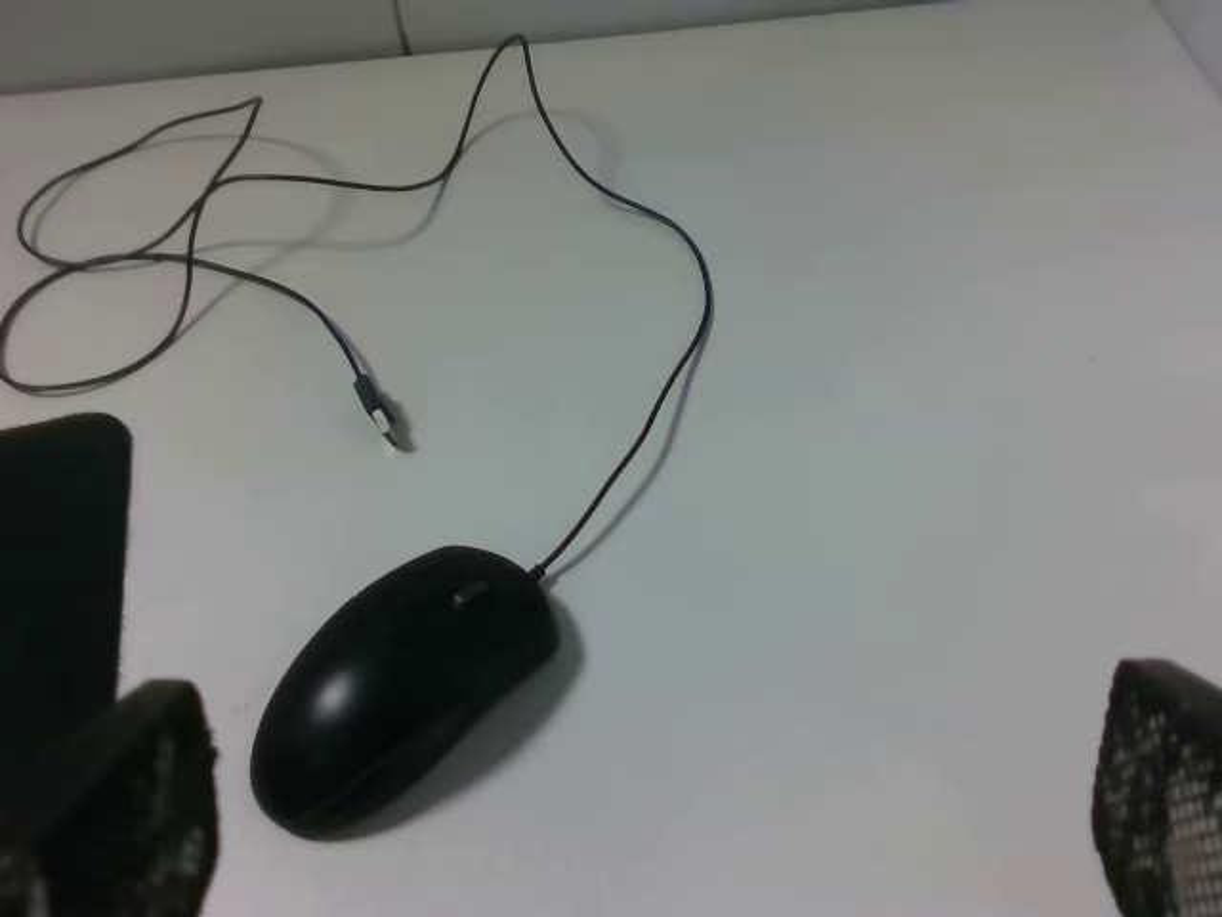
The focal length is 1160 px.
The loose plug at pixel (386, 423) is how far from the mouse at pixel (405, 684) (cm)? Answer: approximately 13.8 cm
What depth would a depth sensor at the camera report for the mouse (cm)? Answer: approximately 36.7 cm
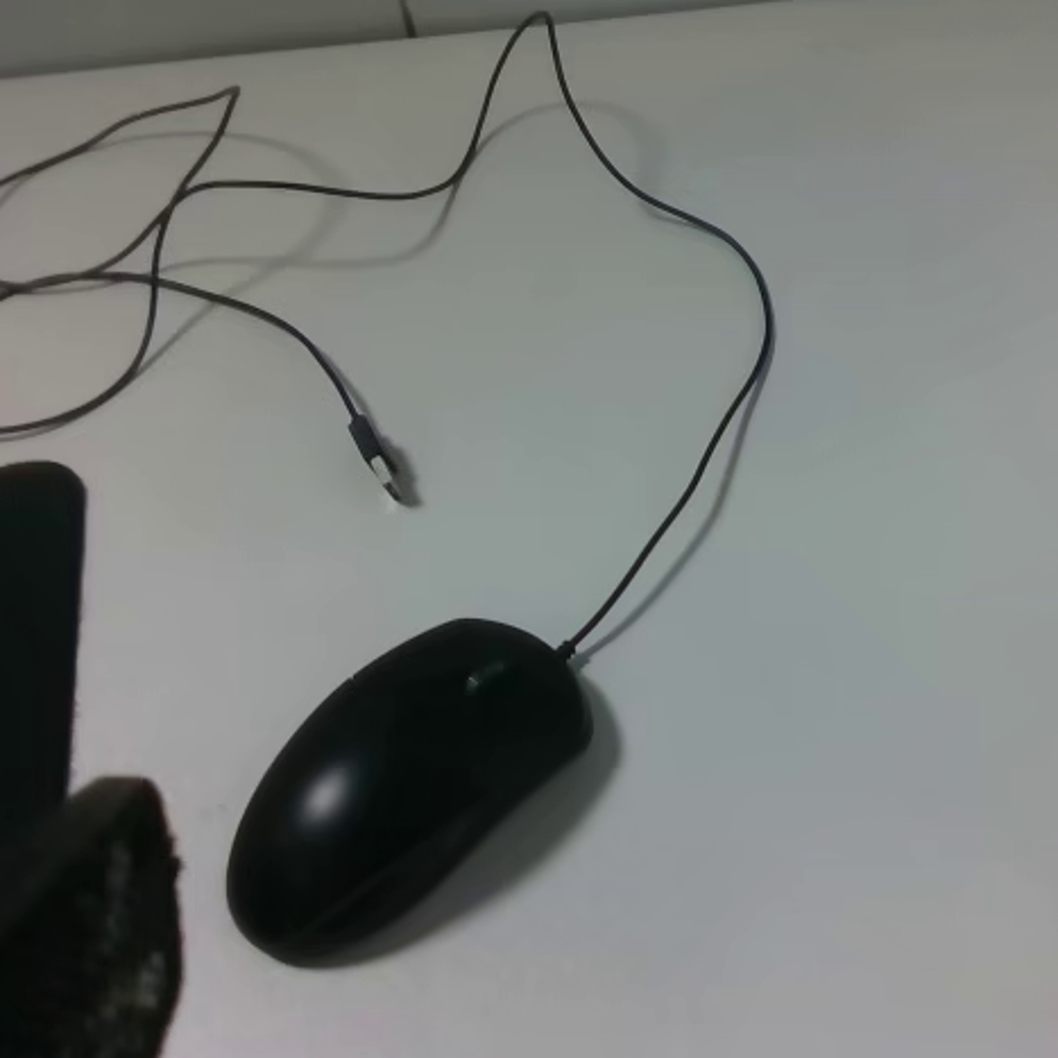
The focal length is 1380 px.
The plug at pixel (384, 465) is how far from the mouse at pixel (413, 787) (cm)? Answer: approximately 14.1 cm
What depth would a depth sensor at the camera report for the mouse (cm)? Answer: approximately 36.8 cm
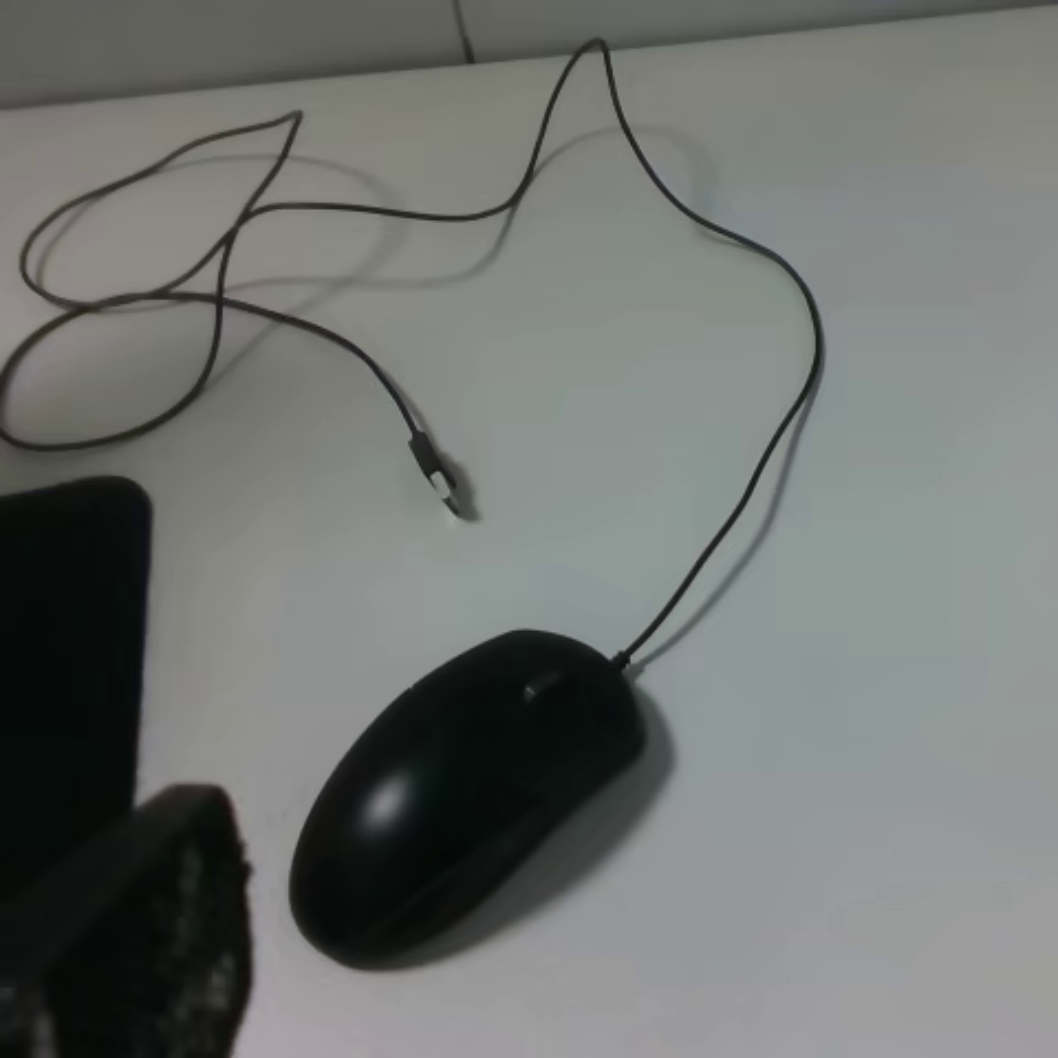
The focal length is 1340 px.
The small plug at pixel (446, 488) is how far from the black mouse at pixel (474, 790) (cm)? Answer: approximately 13.8 cm
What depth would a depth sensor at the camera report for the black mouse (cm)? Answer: approximately 36.8 cm
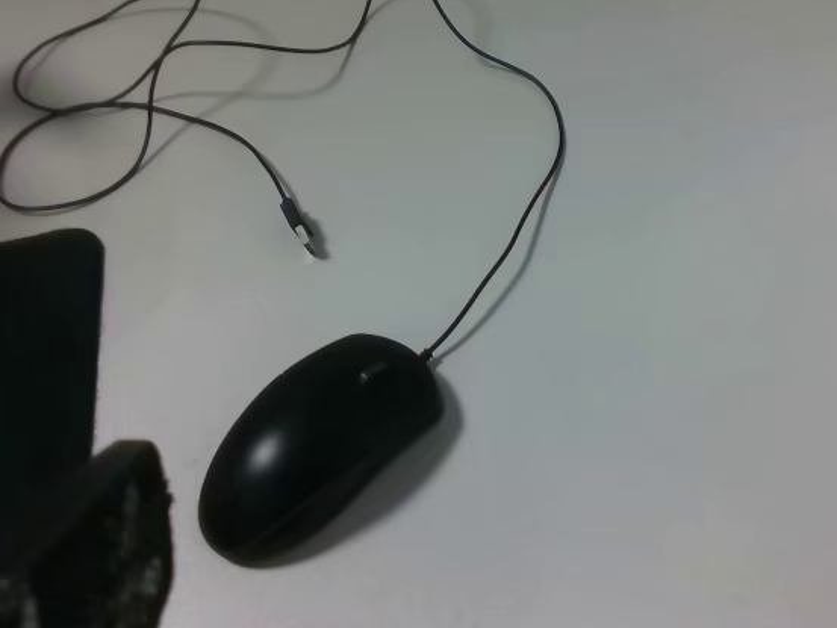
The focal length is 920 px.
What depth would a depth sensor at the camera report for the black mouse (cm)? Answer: approximately 36.8 cm
